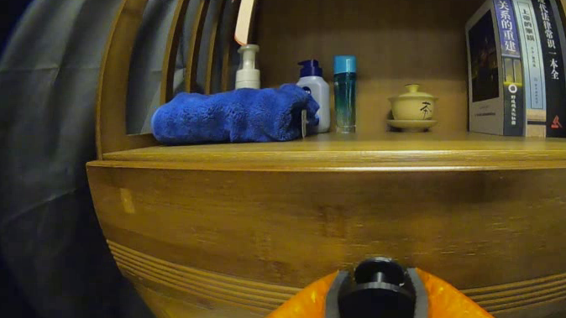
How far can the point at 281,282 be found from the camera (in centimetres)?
16.8

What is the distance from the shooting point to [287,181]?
0.154m

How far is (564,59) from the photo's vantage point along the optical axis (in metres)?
0.185

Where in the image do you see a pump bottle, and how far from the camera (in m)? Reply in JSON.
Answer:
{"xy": [247, 67], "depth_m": 0.471}

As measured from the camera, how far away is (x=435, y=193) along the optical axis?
0.413 feet

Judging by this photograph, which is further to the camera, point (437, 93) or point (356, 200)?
point (437, 93)

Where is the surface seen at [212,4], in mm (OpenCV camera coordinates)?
(-149, -289, 377)

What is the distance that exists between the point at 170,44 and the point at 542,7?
53.4cm

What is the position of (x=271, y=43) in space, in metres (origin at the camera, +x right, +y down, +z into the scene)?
(-0.043, -0.282, 0.540)

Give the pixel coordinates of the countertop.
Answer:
[421, 148]

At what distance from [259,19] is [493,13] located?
47.7 centimetres

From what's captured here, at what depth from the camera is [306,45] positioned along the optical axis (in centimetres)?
51.0

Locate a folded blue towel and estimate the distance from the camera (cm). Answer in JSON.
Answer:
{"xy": [233, 115], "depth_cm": 26.3}

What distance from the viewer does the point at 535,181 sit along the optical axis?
102 millimetres

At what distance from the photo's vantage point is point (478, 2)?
352mm

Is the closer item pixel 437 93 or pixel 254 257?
pixel 254 257

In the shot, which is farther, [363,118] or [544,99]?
[363,118]

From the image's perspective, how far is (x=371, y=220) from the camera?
0.140 m

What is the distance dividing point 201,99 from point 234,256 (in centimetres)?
18.7

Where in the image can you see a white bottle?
(315, 92)

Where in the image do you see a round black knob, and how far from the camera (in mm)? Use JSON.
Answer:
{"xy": [376, 302], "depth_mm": 100}

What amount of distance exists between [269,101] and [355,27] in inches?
13.55
